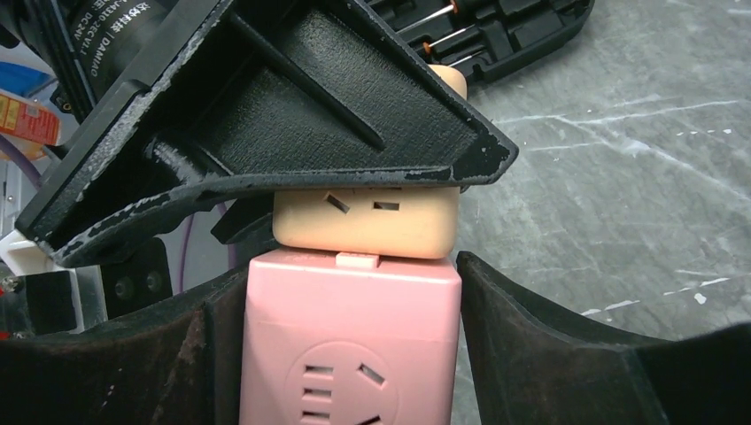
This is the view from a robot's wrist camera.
the beige cube socket at 382,221 lateral offset from jaws: right by 0.6 cm
the pink cube socket at 352,313 lateral offset from jaws: left by 0.2 cm
